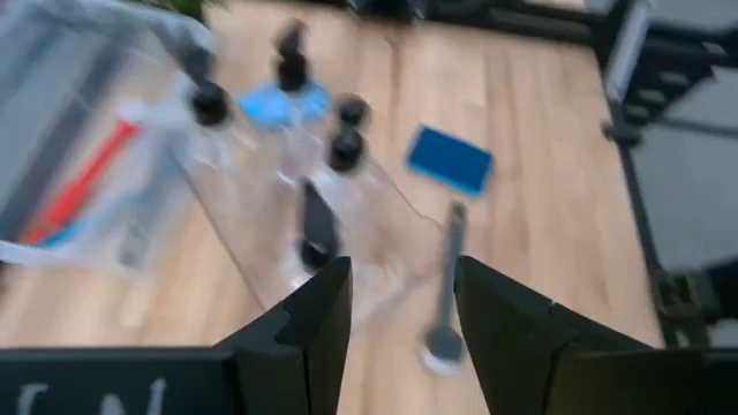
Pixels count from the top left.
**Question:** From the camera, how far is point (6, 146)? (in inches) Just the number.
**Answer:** 16.0

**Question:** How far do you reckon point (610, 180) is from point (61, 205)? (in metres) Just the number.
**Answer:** 0.684

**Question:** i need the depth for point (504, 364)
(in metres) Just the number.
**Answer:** 0.076

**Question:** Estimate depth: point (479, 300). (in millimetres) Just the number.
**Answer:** 86

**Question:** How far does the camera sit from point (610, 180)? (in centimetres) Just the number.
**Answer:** 51.5

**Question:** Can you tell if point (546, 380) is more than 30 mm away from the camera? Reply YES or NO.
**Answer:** YES.

